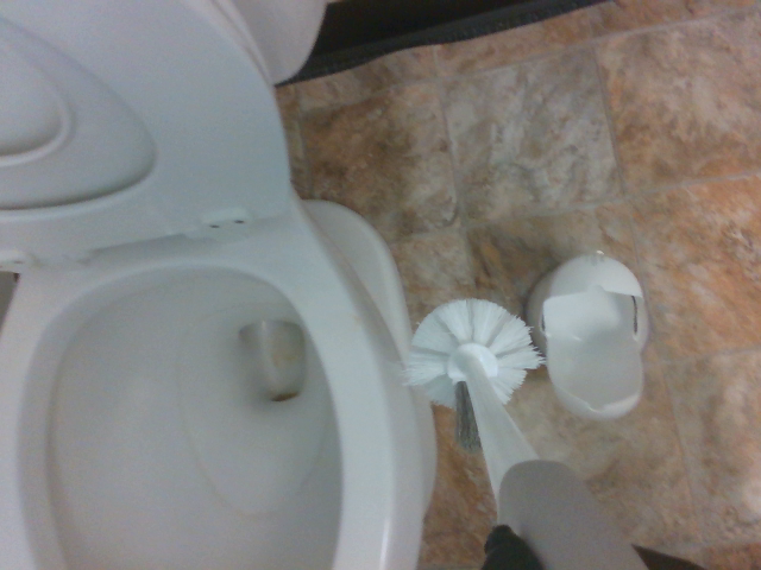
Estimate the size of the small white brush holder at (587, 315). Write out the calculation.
Physical span ~ 15.1 cm
Opposite edges: (566, 263), (628, 411)
Apparent span = sqrt((628 - 566)**2 + (411 - 263)**2) = 160 px
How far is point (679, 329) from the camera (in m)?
0.83
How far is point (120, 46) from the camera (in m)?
0.34
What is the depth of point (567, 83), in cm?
89.9
